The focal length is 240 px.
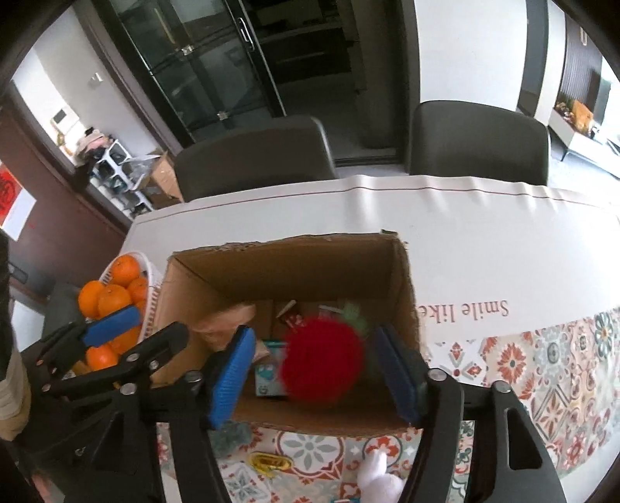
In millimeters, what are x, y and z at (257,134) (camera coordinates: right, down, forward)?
(-107, -250, 395)

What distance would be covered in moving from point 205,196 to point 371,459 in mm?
584

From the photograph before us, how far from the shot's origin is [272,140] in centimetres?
39.9

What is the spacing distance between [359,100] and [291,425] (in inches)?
60.33

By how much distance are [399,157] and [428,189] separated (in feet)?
4.060

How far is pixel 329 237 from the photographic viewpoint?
0.192 meters

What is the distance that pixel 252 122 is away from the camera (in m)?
1.209

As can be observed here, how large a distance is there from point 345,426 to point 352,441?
15.0 centimetres

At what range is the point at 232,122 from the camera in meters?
1.203

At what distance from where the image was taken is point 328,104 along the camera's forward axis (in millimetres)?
1888

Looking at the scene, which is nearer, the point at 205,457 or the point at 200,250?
the point at 205,457

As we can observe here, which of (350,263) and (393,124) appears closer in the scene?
(350,263)

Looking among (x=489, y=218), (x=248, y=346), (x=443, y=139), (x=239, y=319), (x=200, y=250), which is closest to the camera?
(x=248, y=346)

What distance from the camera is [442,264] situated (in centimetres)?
31.1

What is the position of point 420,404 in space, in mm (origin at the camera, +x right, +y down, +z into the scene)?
(37, 47, 66)

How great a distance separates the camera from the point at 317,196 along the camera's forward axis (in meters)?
0.421

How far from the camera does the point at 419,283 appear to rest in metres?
0.308
